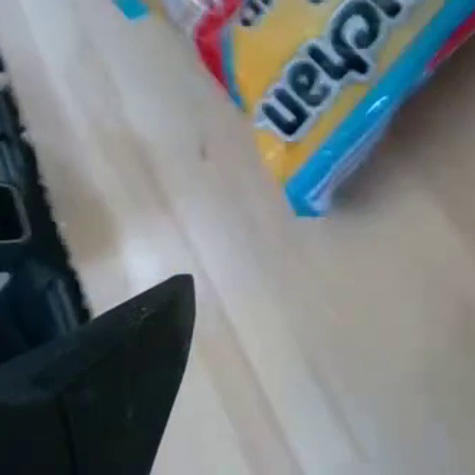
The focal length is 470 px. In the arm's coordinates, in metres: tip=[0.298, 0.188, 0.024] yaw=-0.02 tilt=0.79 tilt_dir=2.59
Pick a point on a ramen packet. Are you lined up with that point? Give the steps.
Ramen packet: pixel (281, 55)
Going straight down, the gripper lands at: (420, 282)
Gap right in the picture ≈ -0.021 m
Gap up in the picture ≈ 0.061 m
Picture right, in the arm's axes = (cos(yaw), sin(yaw)) = (cos(-0.02), sin(-0.02)) = (1.000, -0.020)
Picture up, in the arm's axes = (-sin(yaw), cos(yaw)) = (0.020, 1.000)
Move = gap right * picture right + gap up * picture up = -0.021 * (1.000, -0.020) + 0.061 * (0.020, 1.000) = (-0.020, 0.061) m
Target = tip + move = (0.298, 0.188) + (-0.020, 0.061) = (0.278, 0.249) m
Distance to move = sqrt((-0.020)^2 + 0.061^2) = 0.064 m
Lined up (within 0.02 m)? 0.064 >= 0.02, so no
